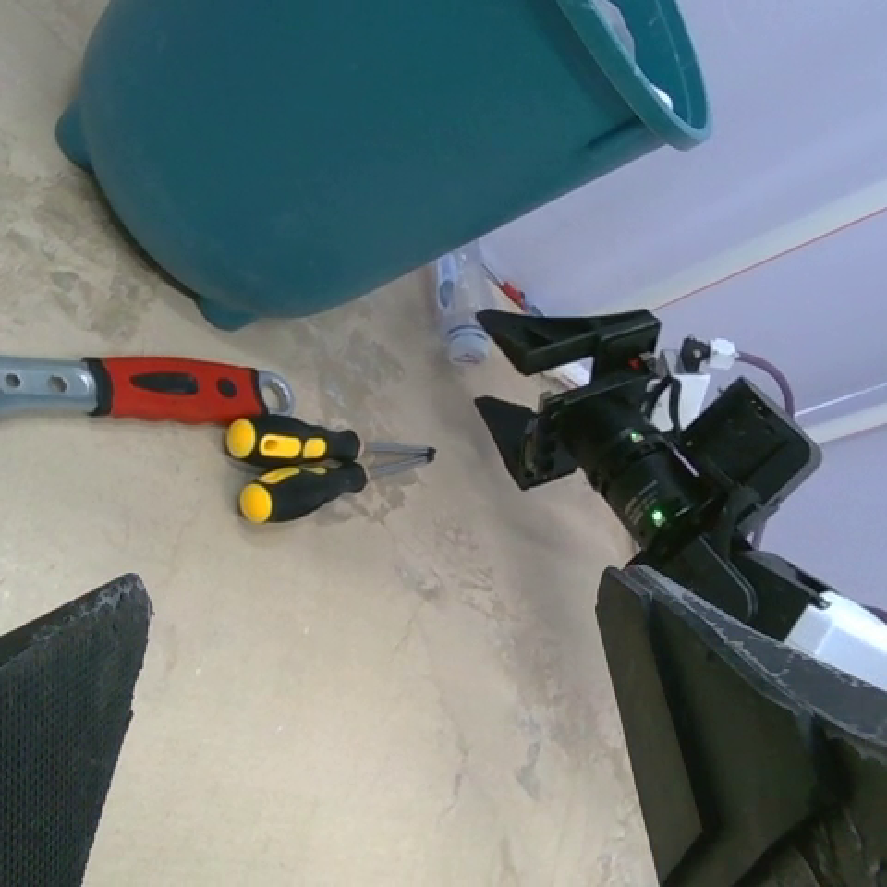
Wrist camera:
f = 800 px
On the horizontal axis of the image, the teal bin at (311, 139) is positioned relative to the gripper on the left.
To sit at the horizontal centre of the frame, the yellow-and-black screwdriver at (272, 442) should move right.
Vertical direction in the photo, the teal bin at (311, 139) to the yellow-and-black screwdriver at (272, 442): down.
